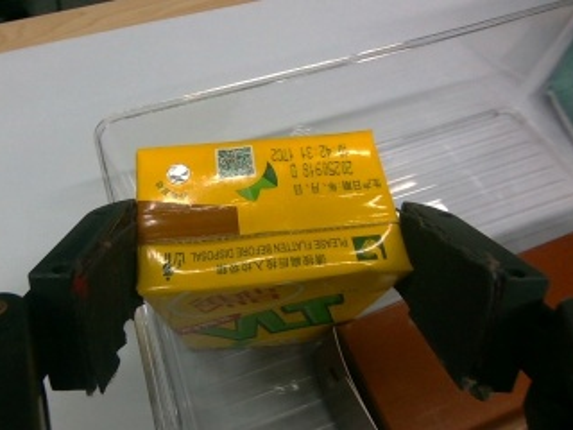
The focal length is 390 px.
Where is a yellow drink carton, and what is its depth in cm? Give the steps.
Location: (271, 248)
Edges: (139, 252), (398, 231)
Size in pixels = √((398 − 139)² + (252 − 231)²) = 260 px
Physical size ≈ 5.8 cm
Depth = focal length × physical size / size in pixels = 390 × 5.8 / 260 = 8.7 cm
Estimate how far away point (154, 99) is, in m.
0.279
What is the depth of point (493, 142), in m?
0.247
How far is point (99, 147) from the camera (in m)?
0.159
